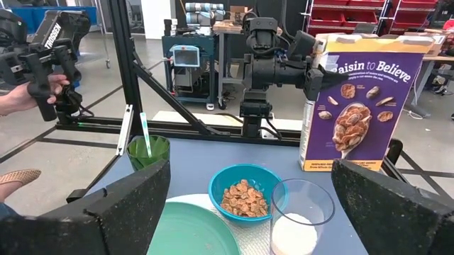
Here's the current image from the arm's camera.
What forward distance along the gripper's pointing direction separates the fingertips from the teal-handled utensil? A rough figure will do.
~37cm
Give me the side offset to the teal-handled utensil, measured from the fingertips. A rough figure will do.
left 19cm
